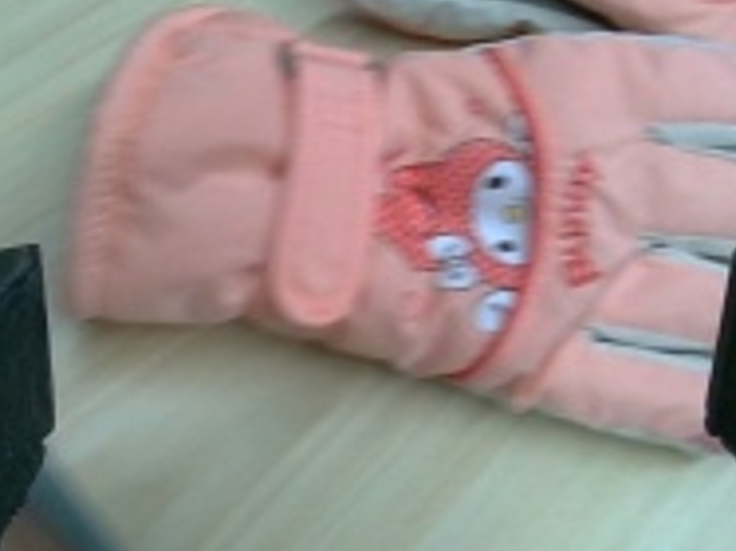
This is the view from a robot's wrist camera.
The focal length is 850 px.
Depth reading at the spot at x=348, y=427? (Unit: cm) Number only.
22.1
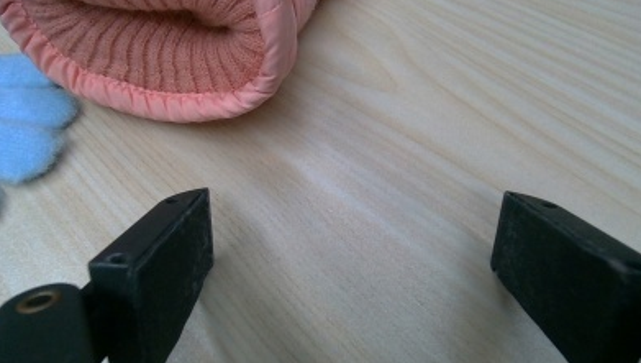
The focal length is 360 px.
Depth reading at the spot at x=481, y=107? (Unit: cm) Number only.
13.1
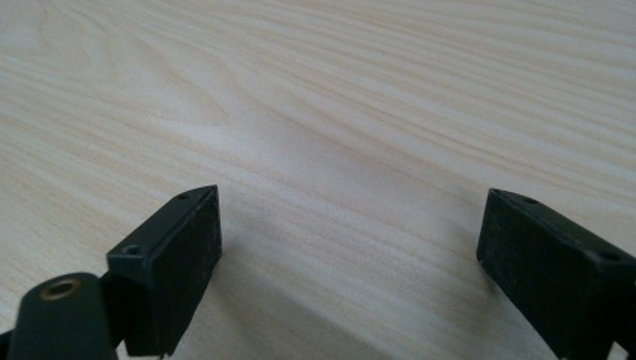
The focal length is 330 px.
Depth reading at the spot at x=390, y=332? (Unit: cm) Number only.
9.3
